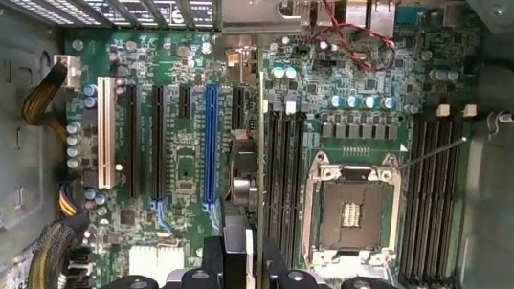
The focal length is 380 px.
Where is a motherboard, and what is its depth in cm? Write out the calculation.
Position in the image: (164, 105)
Endpoints: (68, 144), (467, 147)
Span in pixels = sqrt((467 - 68)^2 + (147 - 144)^2) = 399 px
Actual span ≈ 31.6 cm
Depth = focal length * actual span / span in pixels = 380 * 31.6 / 399 = 30.1 cm
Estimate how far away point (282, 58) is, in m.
0.291
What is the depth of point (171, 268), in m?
0.308
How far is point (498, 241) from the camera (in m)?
0.267
